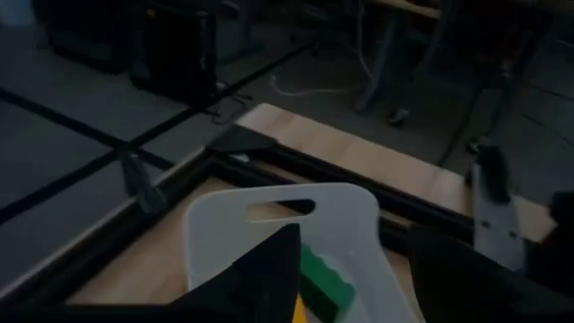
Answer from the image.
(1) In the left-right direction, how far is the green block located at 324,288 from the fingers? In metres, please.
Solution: left by 0.013
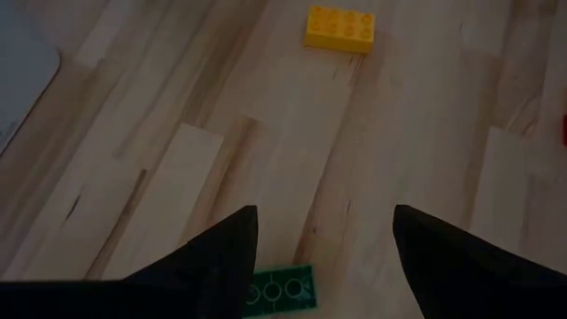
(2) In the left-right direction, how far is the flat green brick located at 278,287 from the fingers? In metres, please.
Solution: left by 0.027
